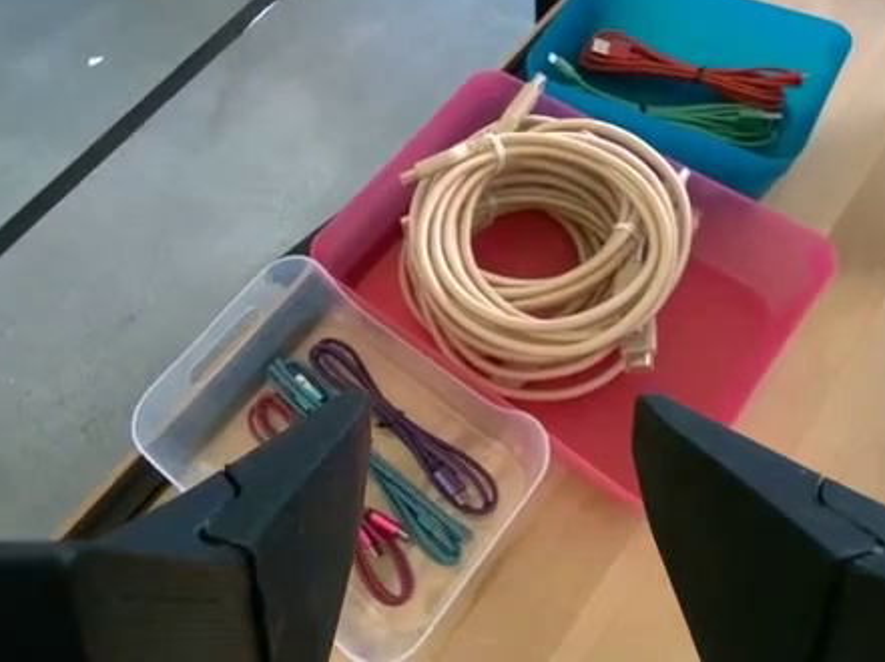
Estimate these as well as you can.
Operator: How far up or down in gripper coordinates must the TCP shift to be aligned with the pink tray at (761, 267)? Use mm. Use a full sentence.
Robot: In the end effector's frame, the vertical correction needed to align with the pink tray at (761, 267) is 59 mm down.
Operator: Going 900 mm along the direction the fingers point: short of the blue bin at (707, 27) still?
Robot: No.
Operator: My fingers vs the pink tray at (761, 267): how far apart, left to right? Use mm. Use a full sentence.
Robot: To be in line with the pink tray at (761, 267), the fingertips should slide 189 mm to the right.
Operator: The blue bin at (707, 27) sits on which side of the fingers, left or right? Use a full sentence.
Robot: For alignment with the blue bin at (707, 27), the direction of travel is right.
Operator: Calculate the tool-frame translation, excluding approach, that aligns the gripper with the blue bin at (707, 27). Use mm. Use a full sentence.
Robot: To line the gripper up with the blue bin at (707, 27) in its own frame, it should move 177 mm to the right and 86 mm up.
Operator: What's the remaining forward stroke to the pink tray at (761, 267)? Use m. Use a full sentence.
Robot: Projected onto the approach axis, the distance from the fingertips to the pink tray at (761, 267) comes to 0.290 m.
